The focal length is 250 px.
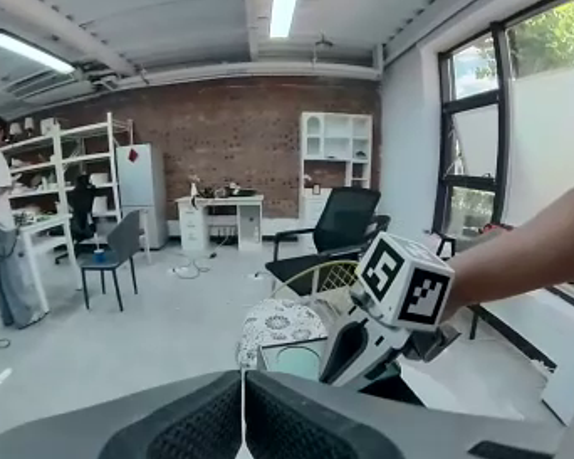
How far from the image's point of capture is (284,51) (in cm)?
458.3

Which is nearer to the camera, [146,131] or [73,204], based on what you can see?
[73,204]

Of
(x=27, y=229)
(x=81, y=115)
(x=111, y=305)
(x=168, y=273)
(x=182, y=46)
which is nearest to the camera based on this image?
(x=27, y=229)

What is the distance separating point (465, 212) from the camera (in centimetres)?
383.2

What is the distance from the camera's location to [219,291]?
3.00 metres

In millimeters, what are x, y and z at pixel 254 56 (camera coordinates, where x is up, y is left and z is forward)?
(3267, 519, 4280)

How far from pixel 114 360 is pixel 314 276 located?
1747 millimetres

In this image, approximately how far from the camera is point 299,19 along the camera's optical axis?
3.51 metres

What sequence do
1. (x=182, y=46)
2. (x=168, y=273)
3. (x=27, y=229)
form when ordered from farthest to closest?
(x=182, y=46)
(x=168, y=273)
(x=27, y=229)

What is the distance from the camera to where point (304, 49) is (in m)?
4.54

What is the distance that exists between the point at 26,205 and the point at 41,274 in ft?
9.56

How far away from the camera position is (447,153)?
156.51 inches

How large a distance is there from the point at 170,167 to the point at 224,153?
120.7 cm

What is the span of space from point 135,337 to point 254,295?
1456 millimetres

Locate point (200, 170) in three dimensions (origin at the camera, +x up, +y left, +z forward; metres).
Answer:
(1.275, 1.803, 5.101)

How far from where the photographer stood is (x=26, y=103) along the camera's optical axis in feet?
12.35

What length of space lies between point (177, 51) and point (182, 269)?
417.4cm

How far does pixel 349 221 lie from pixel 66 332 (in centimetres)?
291.2

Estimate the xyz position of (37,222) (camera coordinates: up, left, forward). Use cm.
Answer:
(12.9, 270.2, 198.3)

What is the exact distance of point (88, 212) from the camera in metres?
3.66

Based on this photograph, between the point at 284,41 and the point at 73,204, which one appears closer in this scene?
the point at 73,204

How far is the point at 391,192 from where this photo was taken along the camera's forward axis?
5.13 meters

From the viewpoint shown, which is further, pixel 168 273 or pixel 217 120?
pixel 217 120
